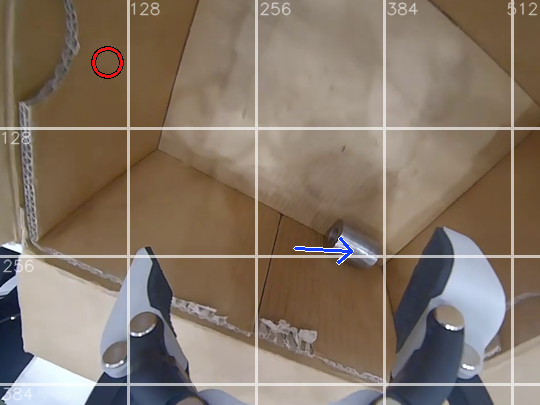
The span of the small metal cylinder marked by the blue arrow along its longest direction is 6.2 cm.
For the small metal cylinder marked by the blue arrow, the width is 3.6 cm.
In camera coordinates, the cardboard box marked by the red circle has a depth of 14.2 cm.
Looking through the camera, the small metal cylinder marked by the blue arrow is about 28.4 cm away.
